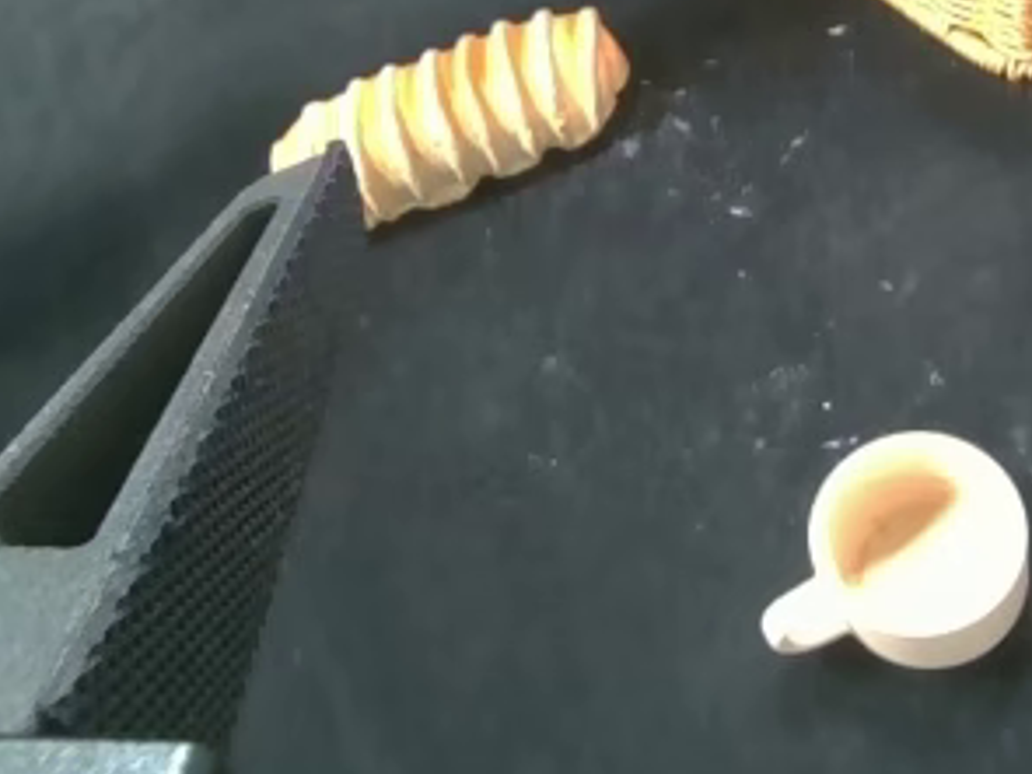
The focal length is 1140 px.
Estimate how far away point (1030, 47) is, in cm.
40.3
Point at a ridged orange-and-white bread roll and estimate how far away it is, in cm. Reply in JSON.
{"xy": [453, 120], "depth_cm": 43.9}
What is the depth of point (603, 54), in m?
0.45
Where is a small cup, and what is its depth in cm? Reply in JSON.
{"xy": [918, 534], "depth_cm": 32.9}
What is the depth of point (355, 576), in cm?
37.6
